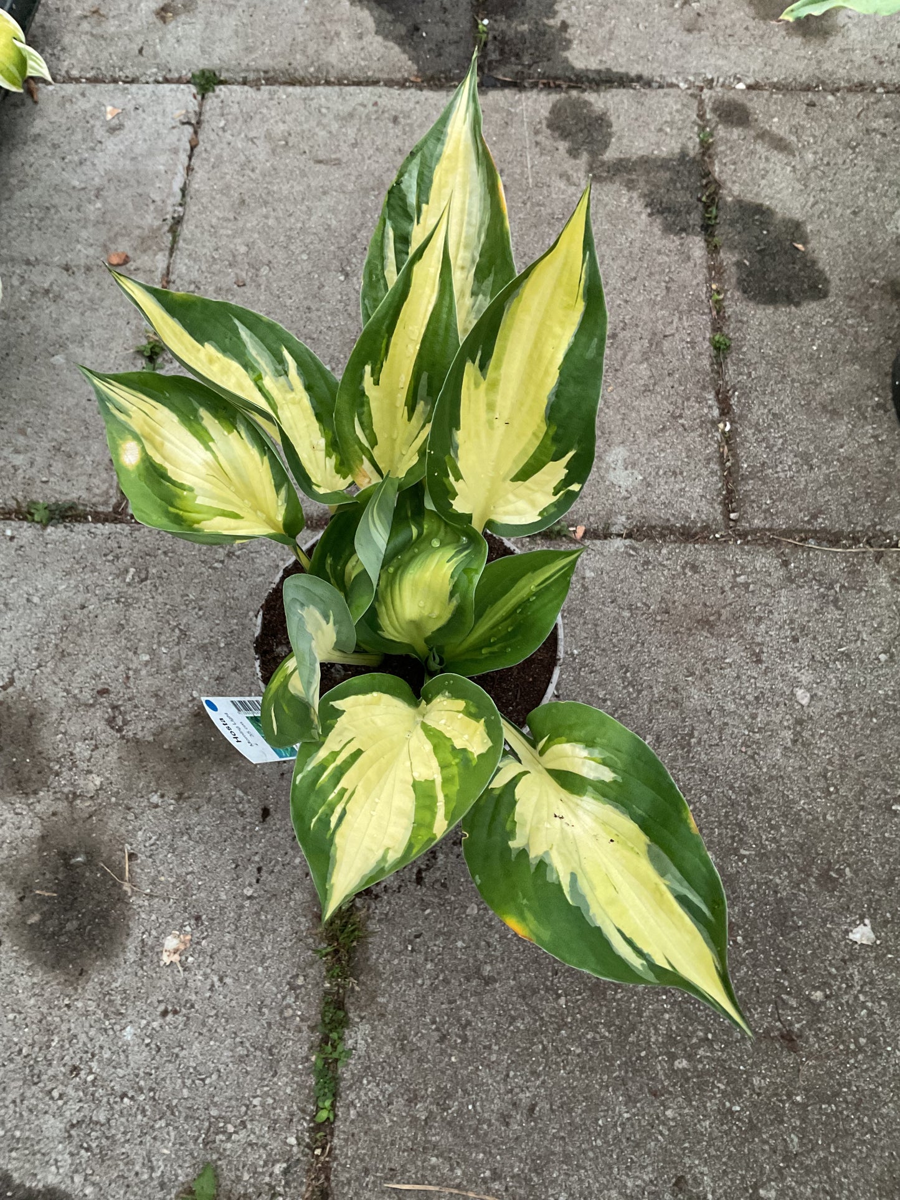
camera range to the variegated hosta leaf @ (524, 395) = 0.45m
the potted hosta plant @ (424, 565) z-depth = 0.47m
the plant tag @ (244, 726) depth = 0.51m
